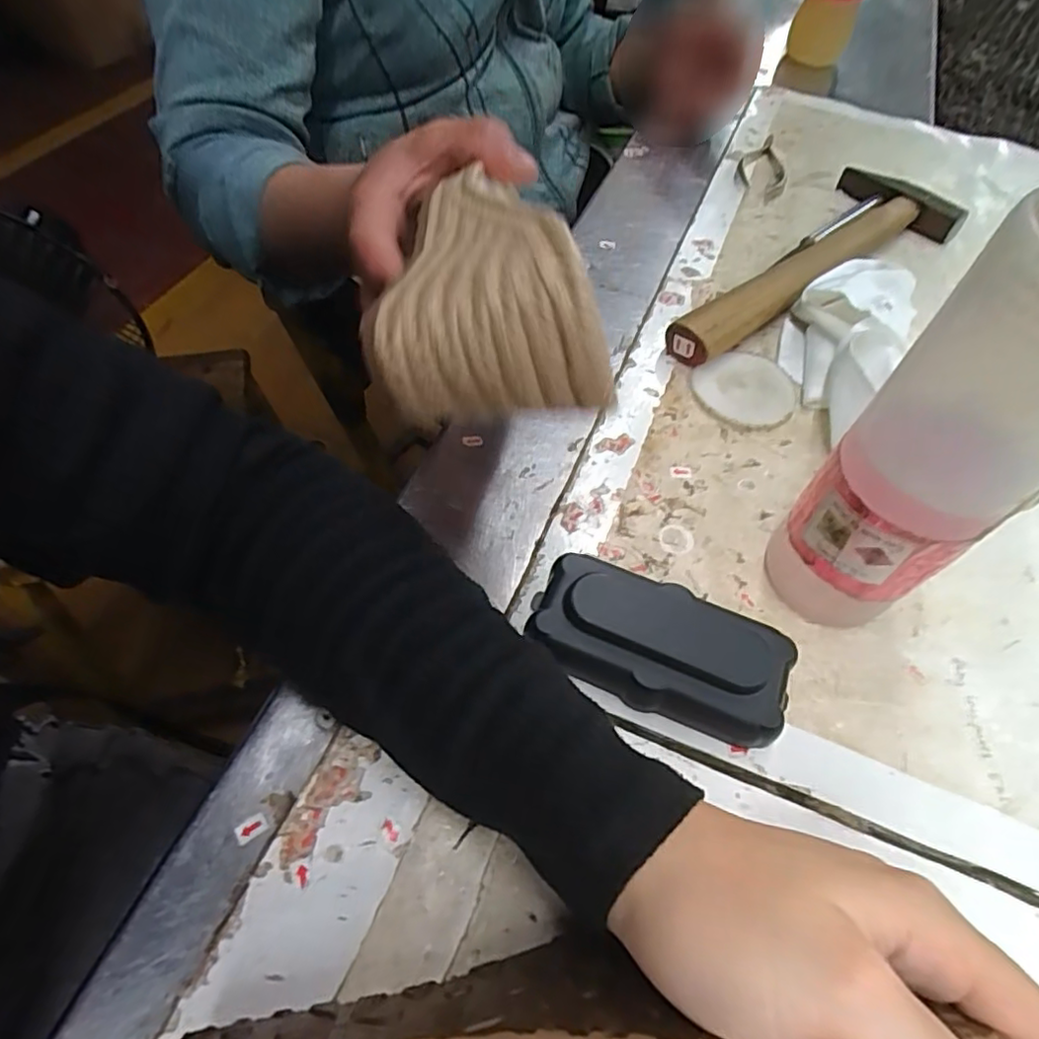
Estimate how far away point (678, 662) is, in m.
0.245
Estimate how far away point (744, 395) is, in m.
0.352
